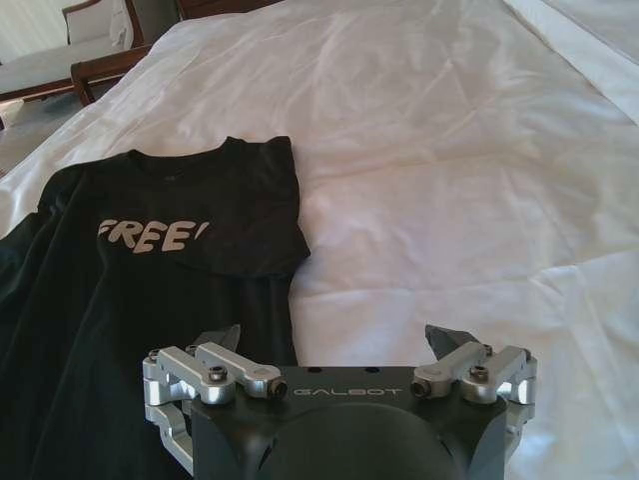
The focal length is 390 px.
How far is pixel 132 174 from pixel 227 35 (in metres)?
0.761

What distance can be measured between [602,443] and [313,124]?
0.550 meters

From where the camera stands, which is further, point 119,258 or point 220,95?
point 220,95

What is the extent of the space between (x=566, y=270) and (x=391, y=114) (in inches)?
14.41

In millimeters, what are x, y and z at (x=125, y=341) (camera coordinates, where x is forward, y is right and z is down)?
(369, -180, 94)

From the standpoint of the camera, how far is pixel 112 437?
1.013ft

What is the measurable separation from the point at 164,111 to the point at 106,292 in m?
0.550

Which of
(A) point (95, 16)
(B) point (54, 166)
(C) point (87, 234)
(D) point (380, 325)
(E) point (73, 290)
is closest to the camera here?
(D) point (380, 325)

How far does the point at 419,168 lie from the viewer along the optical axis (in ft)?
1.627

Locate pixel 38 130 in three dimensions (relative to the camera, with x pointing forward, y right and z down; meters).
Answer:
(3.060, -2.178, -0.881)

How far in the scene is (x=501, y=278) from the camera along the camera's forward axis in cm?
35.6

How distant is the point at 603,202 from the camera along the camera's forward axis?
38.6 cm

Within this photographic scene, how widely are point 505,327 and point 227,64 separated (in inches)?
36.32

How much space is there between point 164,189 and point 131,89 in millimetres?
630

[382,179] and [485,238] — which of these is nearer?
[485,238]

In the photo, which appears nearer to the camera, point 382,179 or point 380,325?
point 380,325

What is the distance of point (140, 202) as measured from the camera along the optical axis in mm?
579

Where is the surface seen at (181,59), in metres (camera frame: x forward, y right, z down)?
(1.108, -0.380, -0.520)

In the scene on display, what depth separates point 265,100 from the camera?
76.4 centimetres

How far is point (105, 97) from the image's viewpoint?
1107mm

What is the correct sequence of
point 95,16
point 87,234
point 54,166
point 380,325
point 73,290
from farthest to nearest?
1. point 95,16
2. point 54,166
3. point 87,234
4. point 73,290
5. point 380,325

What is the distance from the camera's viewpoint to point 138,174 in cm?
63.8

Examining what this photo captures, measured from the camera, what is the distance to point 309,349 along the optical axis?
0.347 metres
